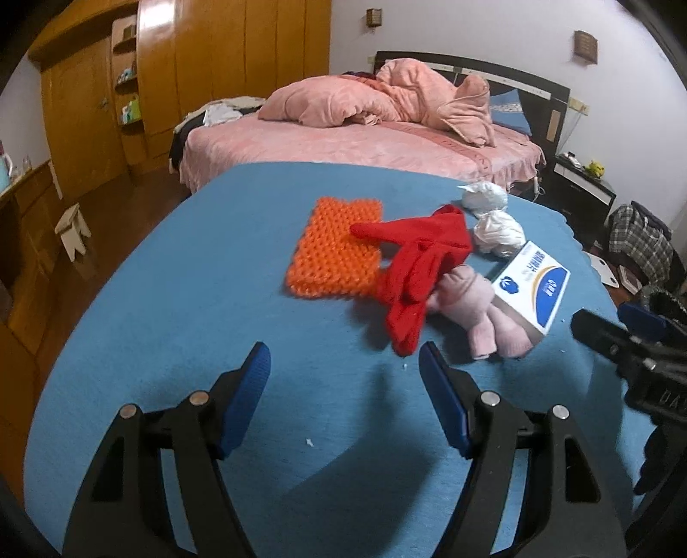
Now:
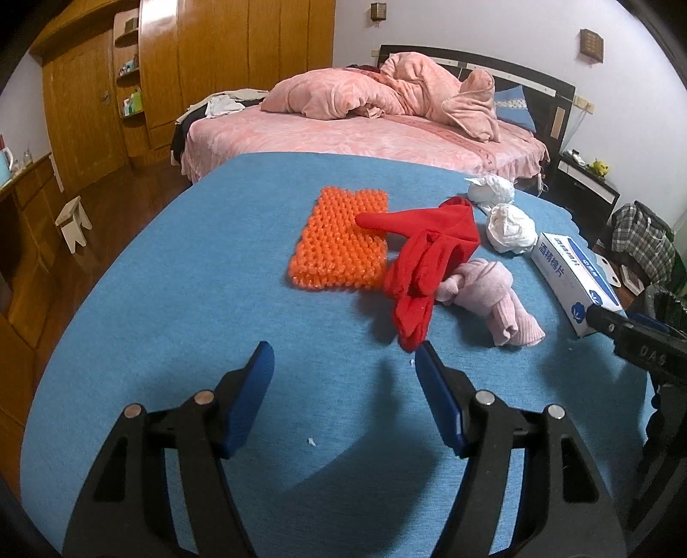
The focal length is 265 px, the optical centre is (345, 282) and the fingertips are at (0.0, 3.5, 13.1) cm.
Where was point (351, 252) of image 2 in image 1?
[346, 261]
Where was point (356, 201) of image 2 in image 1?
[351, 210]
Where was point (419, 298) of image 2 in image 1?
[411, 304]
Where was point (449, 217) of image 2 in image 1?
[441, 226]
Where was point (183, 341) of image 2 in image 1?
[184, 348]
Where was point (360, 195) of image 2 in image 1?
[355, 205]
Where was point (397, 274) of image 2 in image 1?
[390, 282]
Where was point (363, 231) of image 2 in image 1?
[357, 240]
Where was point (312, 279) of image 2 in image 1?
[309, 287]
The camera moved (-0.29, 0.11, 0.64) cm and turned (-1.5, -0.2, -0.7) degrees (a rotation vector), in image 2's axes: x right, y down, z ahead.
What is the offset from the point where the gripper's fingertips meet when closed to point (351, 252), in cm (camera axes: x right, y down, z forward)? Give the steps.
In image 1: (346, 261)
Lens distortion: small
Without the rotation = (346, 261) rotated by (1.5, 0.2, 0.7) degrees = (347, 254)
Shift in x = 347 - 351 = -4 px, too small to triangulate
Depth by eye ≈ 18.5 cm
Right of the camera = (x - centre x) · depth / focal length = (351 - 345) · 18.5 / 265 = 0.4 cm
Down from the camera = (y - centre y) · depth / focal length = (252 - 282) · 18.5 / 265 = -2.1 cm
Offset = (right, down, depth) - fingertips = (0.4, -2.1, 18.5) - (0.0, 3.5, 13.1) = (0.4, -5.6, 5.4) cm
Between the fingers? no
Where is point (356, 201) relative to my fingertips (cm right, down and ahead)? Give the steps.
In image 1: (351, 210)
Lens distortion: small
Without the rotation = (351, 210) rotated by (1.5, 0.2, 0.7) degrees = (353, 203)
Shift in x = 353 - 356 = -3 px, too small to triangulate
Depth by eye ≈ 24.0 cm
Right of the camera ≈ 1.0 cm
Down from the camera ≈ -7.6 cm
Offset = (right, down, depth) - fingertips = (1.0, -7.6, 24.0) - (0.0, 3.5, 13.1) = (1.0, -11.1, 10.9) cm
Between the fingers? no
